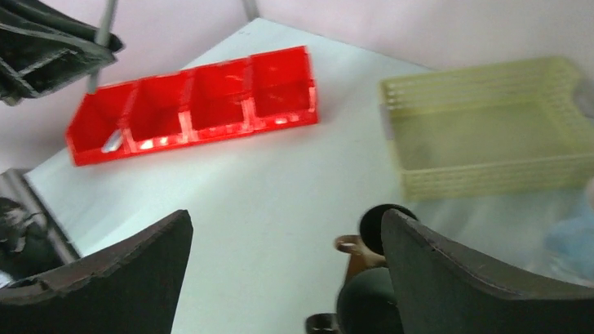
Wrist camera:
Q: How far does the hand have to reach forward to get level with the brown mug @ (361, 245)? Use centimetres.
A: 10.1cm
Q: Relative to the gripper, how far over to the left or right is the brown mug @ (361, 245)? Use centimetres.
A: 8.2cm right
